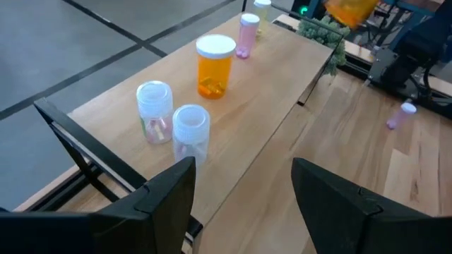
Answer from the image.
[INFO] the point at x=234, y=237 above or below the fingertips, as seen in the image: below
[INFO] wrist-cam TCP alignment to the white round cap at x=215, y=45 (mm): 24 left / 56 up
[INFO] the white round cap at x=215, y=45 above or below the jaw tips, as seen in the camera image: above
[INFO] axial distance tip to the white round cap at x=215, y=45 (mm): 179
